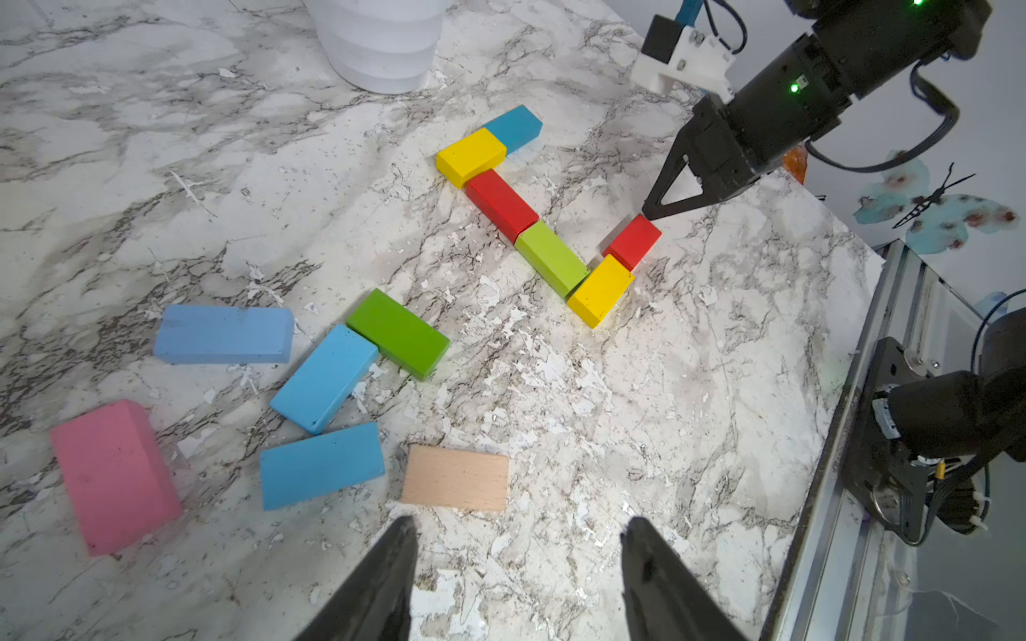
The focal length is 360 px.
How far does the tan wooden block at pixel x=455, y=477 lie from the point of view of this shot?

20.8 centimeters

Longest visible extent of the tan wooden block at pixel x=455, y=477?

5.9 centimeters

